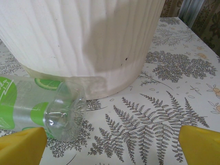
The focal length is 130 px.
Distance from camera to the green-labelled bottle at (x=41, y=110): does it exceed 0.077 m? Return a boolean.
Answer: true
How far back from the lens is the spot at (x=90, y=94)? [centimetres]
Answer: Approximately 18.7 cm.
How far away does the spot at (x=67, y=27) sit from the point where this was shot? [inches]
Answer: About 4.1 in.
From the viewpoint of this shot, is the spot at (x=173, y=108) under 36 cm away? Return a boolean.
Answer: true
